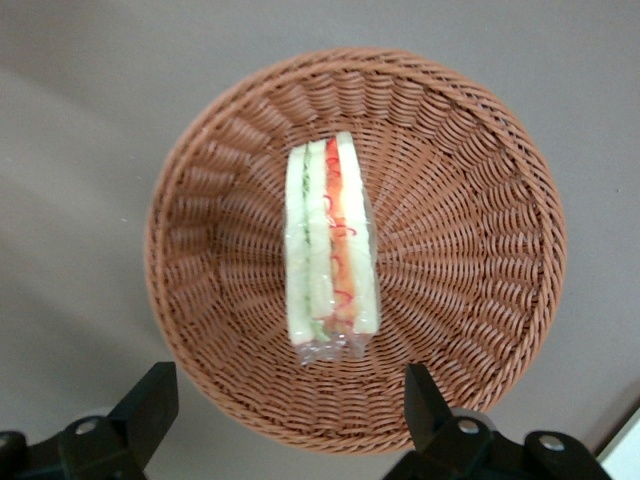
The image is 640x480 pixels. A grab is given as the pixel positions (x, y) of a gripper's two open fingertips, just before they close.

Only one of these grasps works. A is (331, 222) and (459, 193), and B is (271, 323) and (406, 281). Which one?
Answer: B

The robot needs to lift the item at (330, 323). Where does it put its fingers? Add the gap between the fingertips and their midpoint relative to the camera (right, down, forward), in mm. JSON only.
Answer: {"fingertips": [[266, 288], [400, 264]], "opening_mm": 79, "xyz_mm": [6, 18, 223]}

